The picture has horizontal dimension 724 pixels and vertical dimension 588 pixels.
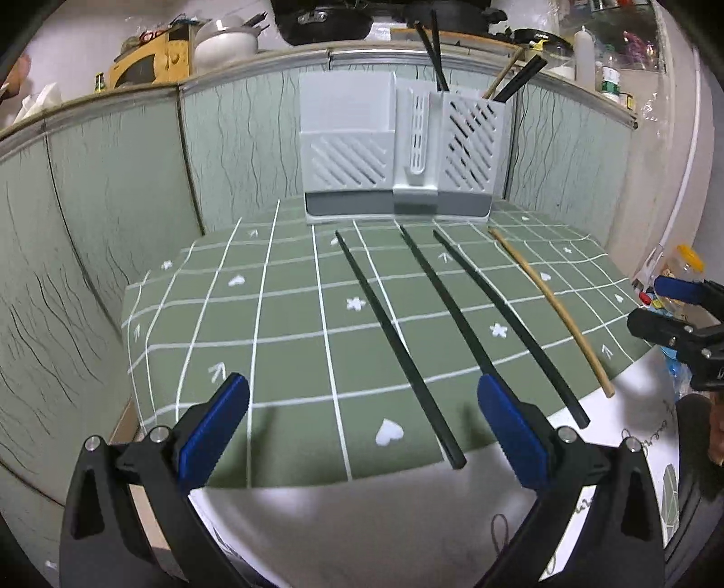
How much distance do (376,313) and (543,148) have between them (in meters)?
0.674

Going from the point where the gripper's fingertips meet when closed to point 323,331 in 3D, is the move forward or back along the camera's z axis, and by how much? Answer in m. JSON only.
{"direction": "forward", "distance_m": 0.054}

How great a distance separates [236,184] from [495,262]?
70.9 cm

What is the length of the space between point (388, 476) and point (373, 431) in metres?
0.026

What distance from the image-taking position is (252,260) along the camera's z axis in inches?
10.15

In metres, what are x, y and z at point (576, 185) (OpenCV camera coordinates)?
(0.595, -0.317, 0.553)

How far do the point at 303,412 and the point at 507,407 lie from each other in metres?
0.102

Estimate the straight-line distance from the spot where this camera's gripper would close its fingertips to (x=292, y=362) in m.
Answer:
0.054

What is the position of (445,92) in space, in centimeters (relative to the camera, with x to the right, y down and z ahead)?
(8.9, -22.2, 22.8)

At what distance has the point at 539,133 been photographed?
0.494 meters

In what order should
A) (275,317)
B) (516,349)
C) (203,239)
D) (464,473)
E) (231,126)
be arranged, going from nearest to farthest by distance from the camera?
(464,473) < (516,349) < (275,317) < (203,239) < (231,126)

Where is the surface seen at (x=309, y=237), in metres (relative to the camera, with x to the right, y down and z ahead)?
(-0.057, -0.067, 0.292)

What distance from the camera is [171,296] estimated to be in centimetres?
21.0

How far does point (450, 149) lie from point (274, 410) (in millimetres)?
307

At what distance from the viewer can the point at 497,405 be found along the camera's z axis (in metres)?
0.090

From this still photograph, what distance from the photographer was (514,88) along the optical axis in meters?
0.213

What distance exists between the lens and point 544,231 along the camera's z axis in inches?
13.04

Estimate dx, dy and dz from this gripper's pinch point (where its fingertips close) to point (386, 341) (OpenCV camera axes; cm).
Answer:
(1.6, -0.8, 4.7)

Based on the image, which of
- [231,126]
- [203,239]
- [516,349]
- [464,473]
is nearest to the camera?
[464,473]

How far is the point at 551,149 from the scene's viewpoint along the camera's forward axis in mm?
510

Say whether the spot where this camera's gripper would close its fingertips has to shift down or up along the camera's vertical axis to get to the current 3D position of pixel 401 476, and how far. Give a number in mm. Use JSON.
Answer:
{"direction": "down", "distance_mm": 48}

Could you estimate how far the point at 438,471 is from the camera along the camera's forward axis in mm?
112

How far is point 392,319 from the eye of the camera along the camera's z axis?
0.633 ft

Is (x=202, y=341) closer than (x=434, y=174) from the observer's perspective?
Yes

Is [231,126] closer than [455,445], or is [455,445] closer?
[455,445]

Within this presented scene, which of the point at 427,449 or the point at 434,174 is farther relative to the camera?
the point at 434,174

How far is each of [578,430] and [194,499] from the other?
21.5cm
